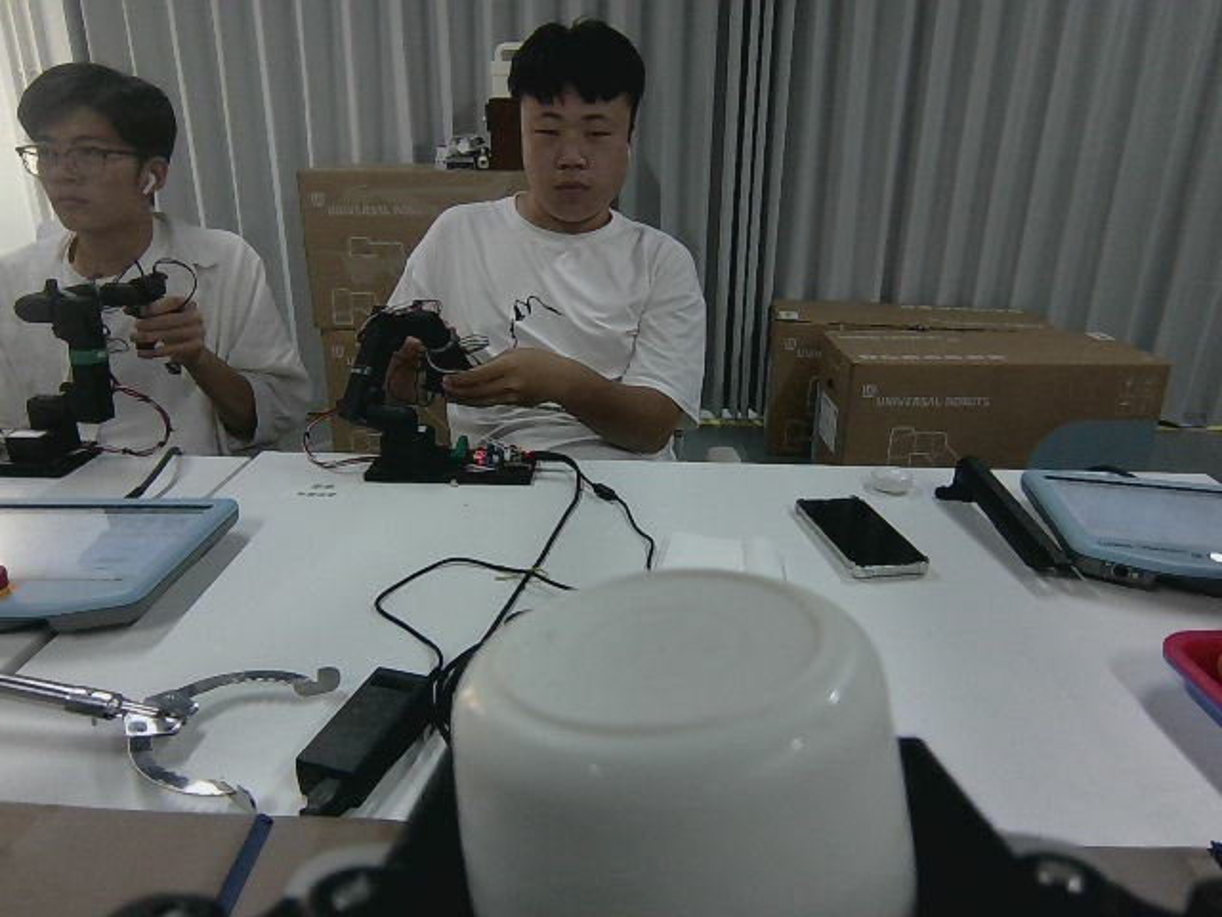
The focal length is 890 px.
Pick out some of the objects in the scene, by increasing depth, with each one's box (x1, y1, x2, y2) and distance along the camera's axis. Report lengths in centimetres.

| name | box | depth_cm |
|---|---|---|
| cardboard box | [0, 802, 403, 917] | 43.0 |
| black power adapter | [296, 667, 432, 816] | 60.1 |
| white tissue | [657, 531, 785, 581] | 89.0 |
| smartphone | [796, 495, 928, 579] | 90.4 |
| black plastic bar | [936, 457, 1073, 571] | 98.2 |
| eyeglasses | [15, 143, 139, 178] | 126.1 |
| cardboard box | [815, 329, 1170, 468] | 252.5 |
| cardboard box | [298, 164, 525, 331] | 271.1 |
| cardboard box | [766, 300, 1046, 457] | 295.1 |

